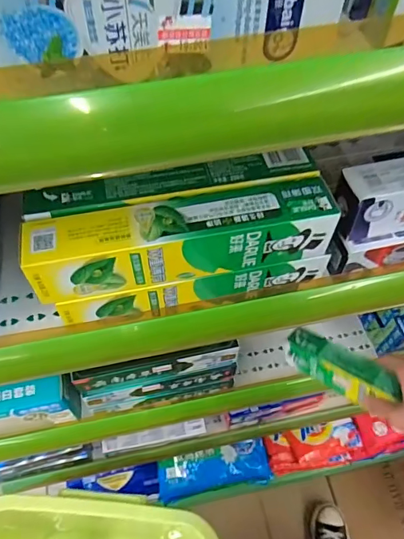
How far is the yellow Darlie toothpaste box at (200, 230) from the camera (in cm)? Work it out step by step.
Endpoints: (19, 268), (341, 211)
Actual size ≈ 25.9 cm
Apparent size = √((341 − 19)² + (268 − 211)²) = 327 px
Focal length ≈ 440 px
Depth = focal length × actual size ÷ apparent size = 440 × 25.9 ÷ 327 = 34.9 cm
